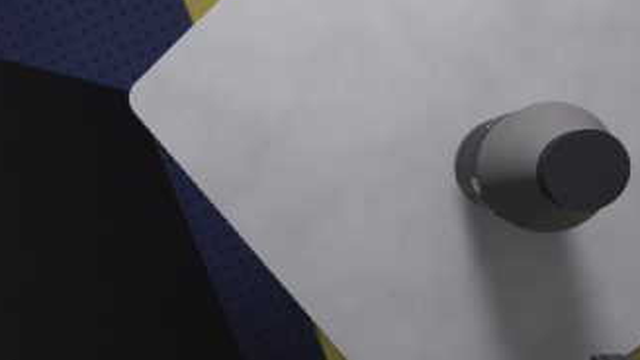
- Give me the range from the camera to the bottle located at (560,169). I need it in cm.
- 23.5 centimeters
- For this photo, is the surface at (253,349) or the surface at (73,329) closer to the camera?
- the surface at (73,329)
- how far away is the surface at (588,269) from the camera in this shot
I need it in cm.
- 41.1 centimeters
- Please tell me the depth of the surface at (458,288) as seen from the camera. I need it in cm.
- 42.0 centimeters
